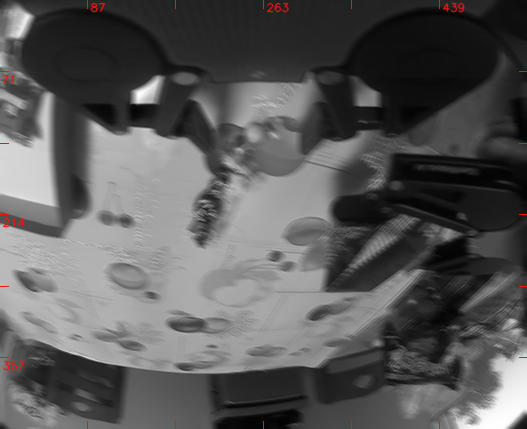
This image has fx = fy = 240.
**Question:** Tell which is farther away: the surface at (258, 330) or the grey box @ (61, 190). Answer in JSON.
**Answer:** {"result": "surface at (258, 330)"}

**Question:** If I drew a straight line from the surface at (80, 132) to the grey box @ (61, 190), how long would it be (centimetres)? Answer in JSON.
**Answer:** {"result_cm": 5.2}

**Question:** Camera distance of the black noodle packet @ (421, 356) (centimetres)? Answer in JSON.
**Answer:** {"result_cm": 38.6}

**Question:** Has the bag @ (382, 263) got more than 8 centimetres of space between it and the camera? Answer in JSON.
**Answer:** {"result": true}

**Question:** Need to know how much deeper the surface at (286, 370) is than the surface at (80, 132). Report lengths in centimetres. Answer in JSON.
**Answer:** {"result_cm": 85.4}

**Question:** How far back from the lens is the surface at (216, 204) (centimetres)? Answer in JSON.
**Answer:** {"result_cm": 20.8}

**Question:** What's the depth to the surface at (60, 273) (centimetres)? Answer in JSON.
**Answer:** {"result_cm": 24.5}

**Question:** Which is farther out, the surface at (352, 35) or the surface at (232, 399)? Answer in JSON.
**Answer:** {"result": "surface at (232, 399)"}

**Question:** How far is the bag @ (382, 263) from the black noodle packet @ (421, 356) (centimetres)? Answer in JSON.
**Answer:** {"result_cm": 48.7}

